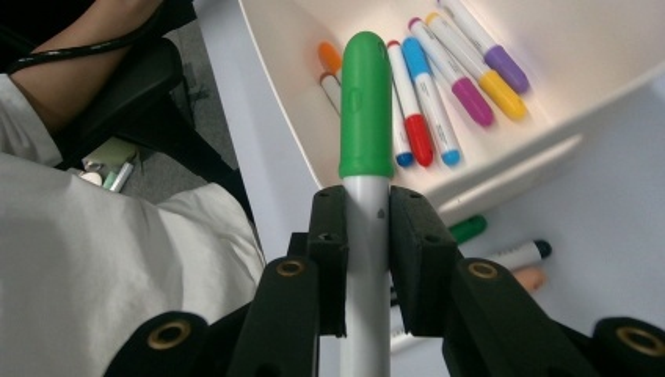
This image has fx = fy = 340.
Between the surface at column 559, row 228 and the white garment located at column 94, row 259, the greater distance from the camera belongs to the white garment located at column 94, row 259.
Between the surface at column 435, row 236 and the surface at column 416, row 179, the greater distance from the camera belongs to the surface at column 416, row 179.
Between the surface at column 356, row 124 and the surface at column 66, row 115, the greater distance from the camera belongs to the surface at column 66, row 115.
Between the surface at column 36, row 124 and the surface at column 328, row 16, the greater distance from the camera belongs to the surface at column 36, row 124.
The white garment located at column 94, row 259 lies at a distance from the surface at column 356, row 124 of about 40.5 centimetres.
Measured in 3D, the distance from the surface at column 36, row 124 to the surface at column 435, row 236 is 53.2 centimetres.
